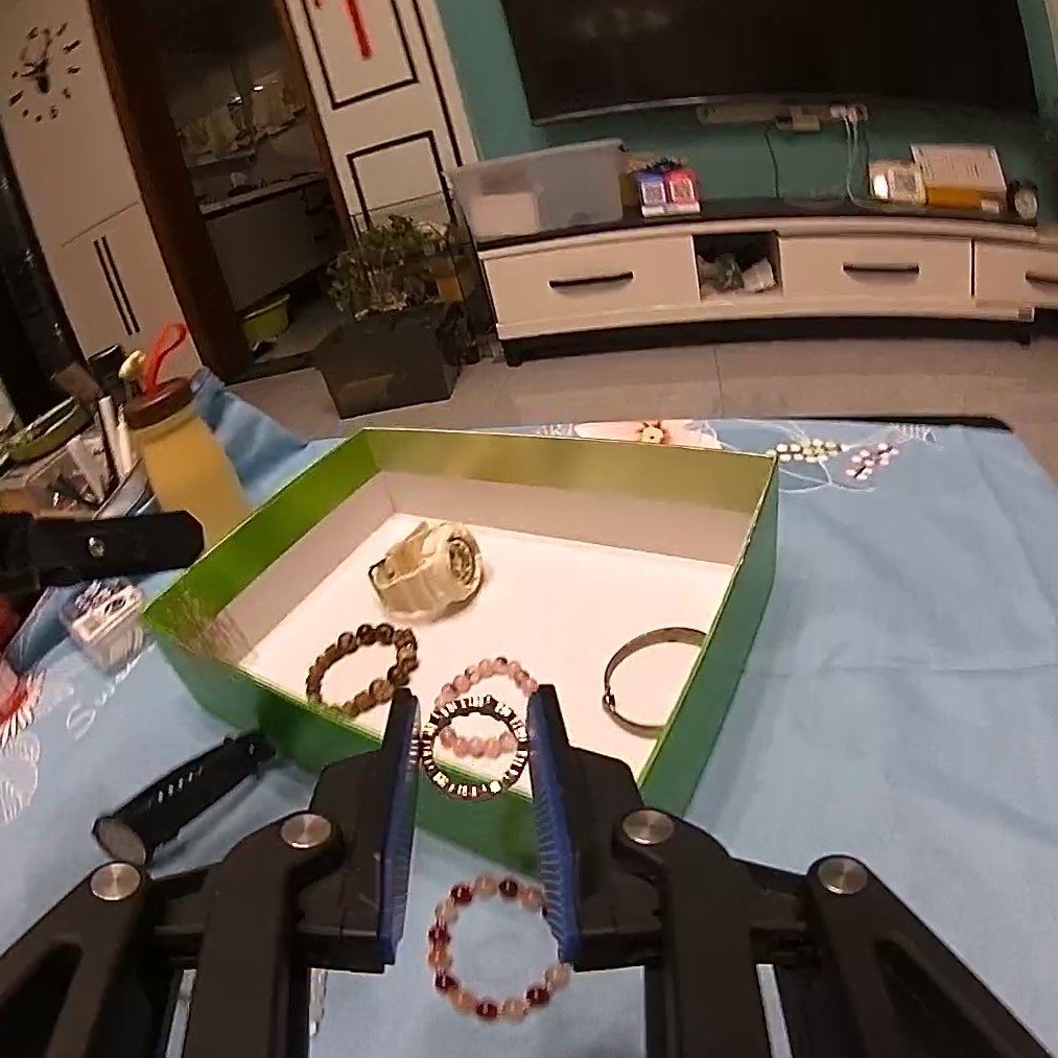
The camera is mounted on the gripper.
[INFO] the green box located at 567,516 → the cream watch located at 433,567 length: 9cm
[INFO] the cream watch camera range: 35cm
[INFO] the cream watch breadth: 6cm
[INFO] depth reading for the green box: 38cm
